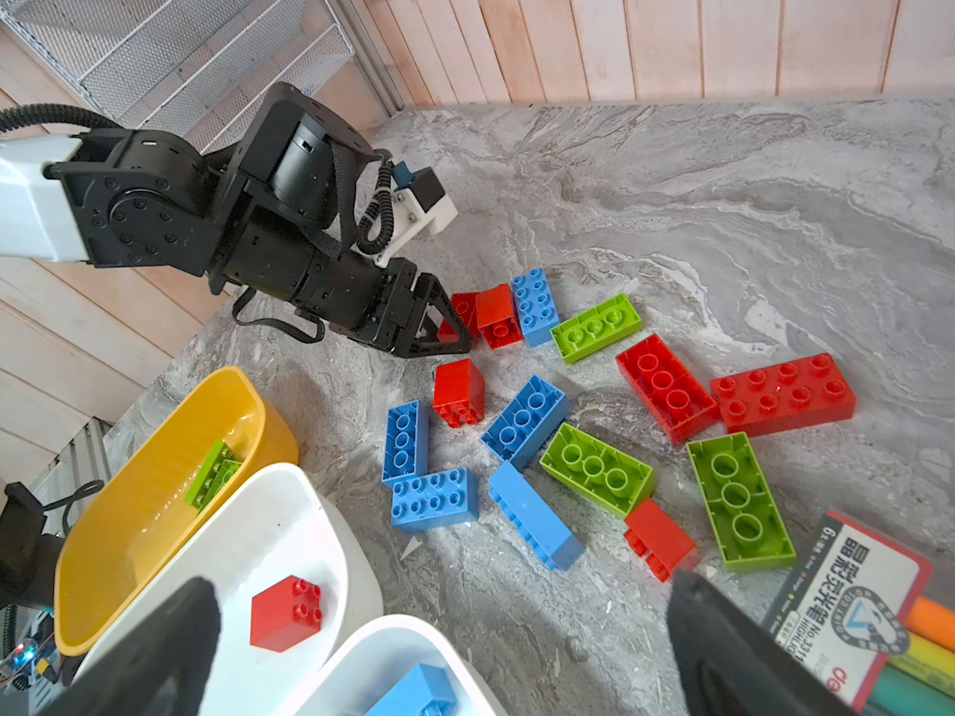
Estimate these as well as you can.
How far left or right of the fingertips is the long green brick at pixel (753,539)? 6.4 in to the right or so.
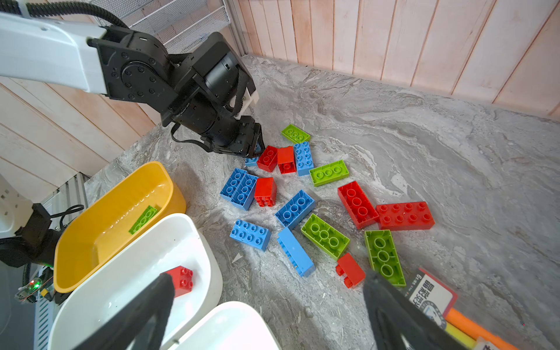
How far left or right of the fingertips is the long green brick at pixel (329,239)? 3.7 in to the right or so.
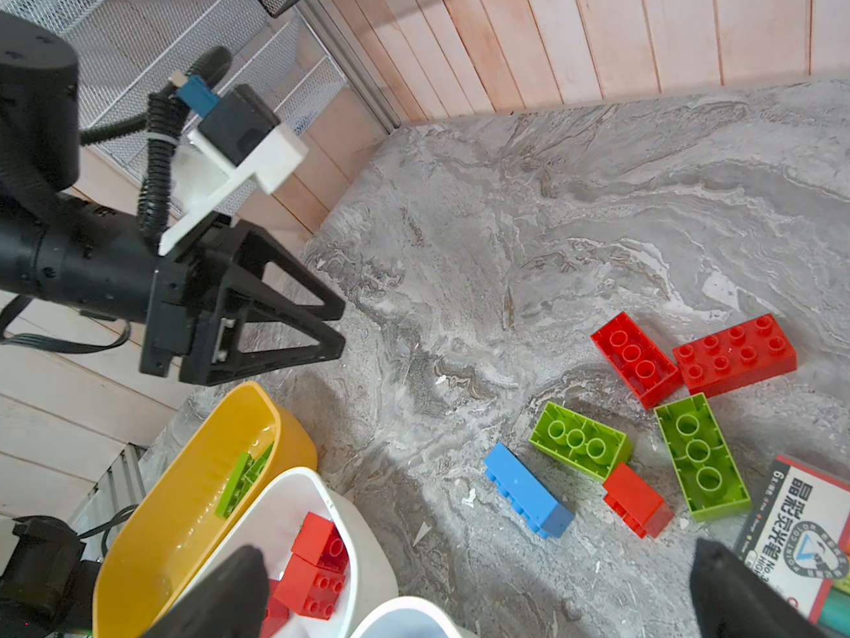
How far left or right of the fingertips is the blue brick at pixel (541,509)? 1.8 in to the right or so.
